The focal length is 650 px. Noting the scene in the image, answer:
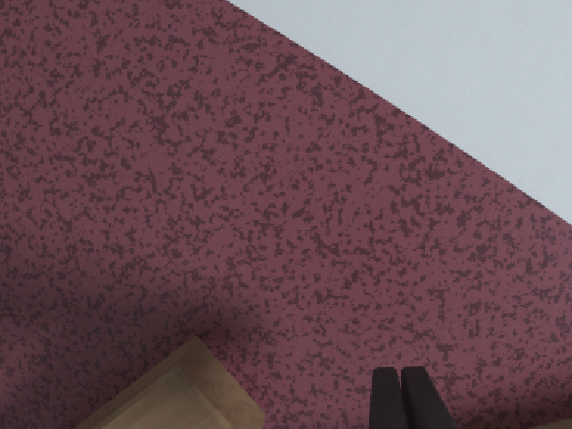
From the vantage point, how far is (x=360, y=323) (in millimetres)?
172

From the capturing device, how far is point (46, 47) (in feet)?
0.550

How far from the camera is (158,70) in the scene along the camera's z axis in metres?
0.166

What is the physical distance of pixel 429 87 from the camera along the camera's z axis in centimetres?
16.2

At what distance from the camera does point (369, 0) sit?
159 millimetres

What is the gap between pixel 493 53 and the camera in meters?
0.159

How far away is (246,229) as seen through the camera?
0.171 metres
